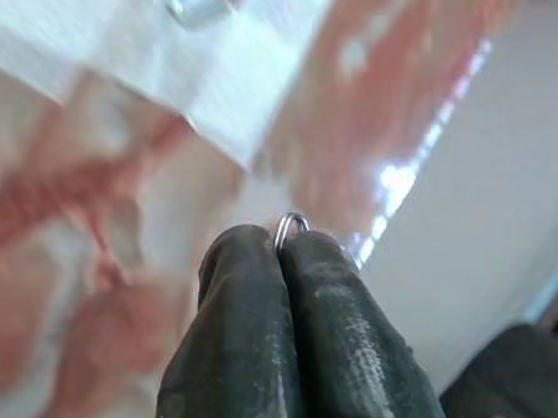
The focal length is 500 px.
estimated depth of the surface at <154, 56> (mm) ... 128
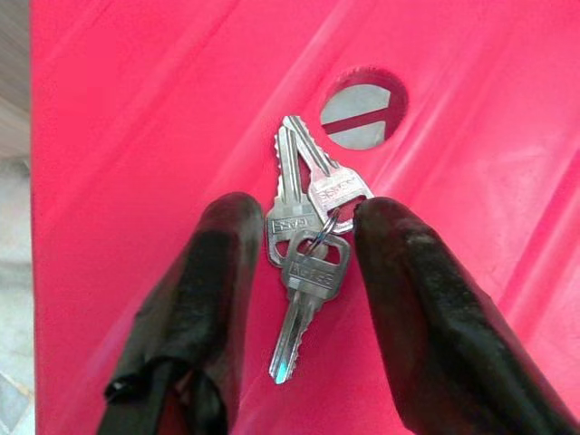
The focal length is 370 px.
estimated depth of the keys at <307, 235> (mm) ... 110
